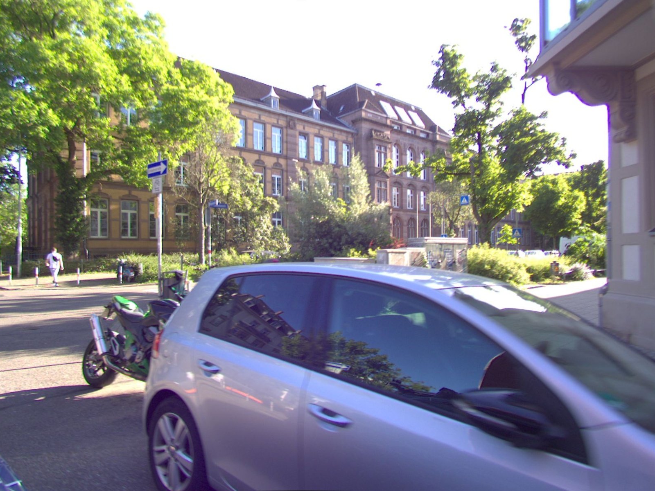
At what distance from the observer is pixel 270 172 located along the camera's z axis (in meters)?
40.9

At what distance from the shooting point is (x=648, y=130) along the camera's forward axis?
5.78m

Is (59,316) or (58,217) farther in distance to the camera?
(58,217)

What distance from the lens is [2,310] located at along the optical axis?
32.0 ft

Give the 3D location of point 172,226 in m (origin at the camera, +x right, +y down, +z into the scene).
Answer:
(-13.14, -1.62, 33.94)

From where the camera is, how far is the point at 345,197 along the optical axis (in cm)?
1179

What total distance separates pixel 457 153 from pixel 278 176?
2124cm

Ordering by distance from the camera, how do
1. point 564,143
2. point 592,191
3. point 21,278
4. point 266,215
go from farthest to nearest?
point 592,191
point 266,215
point 21,278
point 564,143

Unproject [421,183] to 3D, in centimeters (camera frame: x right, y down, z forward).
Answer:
(1309, -841, 5793)

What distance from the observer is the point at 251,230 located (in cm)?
3459

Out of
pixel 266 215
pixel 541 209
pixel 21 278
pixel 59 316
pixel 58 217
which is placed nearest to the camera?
pixel 59 316

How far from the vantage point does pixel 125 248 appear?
31.3m

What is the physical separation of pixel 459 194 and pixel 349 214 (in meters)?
32.4

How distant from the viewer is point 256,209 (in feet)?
112

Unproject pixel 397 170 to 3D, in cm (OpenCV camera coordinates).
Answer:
(414, -434, 2460)

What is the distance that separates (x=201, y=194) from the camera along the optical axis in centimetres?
2359

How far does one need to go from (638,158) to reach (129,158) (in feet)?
79.2

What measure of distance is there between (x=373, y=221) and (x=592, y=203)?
34.0m

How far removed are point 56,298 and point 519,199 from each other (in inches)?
846

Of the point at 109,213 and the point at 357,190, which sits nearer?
the point at 357,190

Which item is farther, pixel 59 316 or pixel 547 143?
pixel 547 143

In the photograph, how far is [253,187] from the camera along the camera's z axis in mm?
33347

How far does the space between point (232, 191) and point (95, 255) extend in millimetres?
11301
